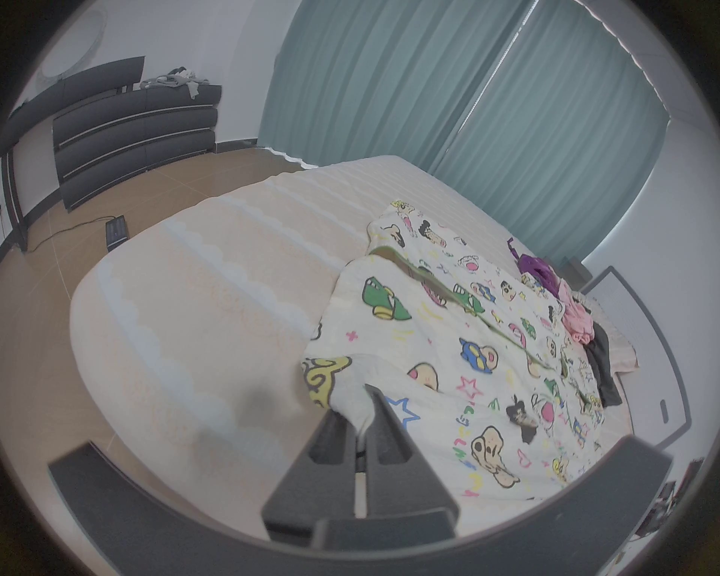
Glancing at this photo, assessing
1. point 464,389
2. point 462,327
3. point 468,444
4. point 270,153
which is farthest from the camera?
point 270,153

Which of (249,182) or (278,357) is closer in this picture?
(278,357)

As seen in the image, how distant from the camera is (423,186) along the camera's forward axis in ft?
2.214

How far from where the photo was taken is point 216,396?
7.9 centimetres

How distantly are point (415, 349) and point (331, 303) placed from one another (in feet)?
0.238

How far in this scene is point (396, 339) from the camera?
138mm

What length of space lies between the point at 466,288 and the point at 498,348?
93 millimetres

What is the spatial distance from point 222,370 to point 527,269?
736 millimetres

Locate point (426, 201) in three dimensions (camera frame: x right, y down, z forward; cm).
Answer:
(19.2, -25.0, 51.9)

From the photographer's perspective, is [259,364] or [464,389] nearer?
[259,364]

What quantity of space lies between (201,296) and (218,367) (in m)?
0.052

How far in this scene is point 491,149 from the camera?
104.8 centimetres

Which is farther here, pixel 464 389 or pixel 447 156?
pixel 447 156

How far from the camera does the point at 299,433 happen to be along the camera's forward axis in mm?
85

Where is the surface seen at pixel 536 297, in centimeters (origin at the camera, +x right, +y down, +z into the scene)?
(39.0, 2.1, 33.5)

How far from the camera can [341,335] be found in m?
0.128

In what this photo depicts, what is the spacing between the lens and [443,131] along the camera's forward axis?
3.611ft

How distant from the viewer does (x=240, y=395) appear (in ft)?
0.279

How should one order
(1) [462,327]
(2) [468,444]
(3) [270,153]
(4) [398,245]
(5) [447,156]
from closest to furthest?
(2) [468,444] < (1) [462,327] < (4) [398,245] < (5) [447,156] < (3) [270,153]

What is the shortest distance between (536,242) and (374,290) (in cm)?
201.8

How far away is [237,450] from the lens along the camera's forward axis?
0.067 meters

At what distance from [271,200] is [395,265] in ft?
0.570

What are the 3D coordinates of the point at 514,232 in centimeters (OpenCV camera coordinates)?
(133.5, -48.3, 136.7)
